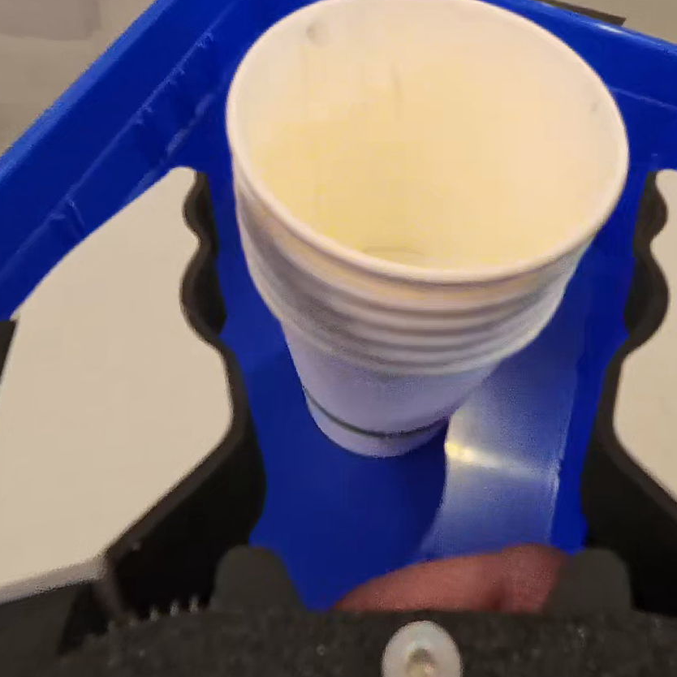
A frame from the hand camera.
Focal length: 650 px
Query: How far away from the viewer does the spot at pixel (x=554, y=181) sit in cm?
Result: 15.2 centimetres
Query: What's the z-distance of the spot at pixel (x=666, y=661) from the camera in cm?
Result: 5.2 centimetres
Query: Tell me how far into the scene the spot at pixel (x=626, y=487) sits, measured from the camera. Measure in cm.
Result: 7.0 centimetres
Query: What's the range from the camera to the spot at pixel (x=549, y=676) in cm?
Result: 5.3 centimetres
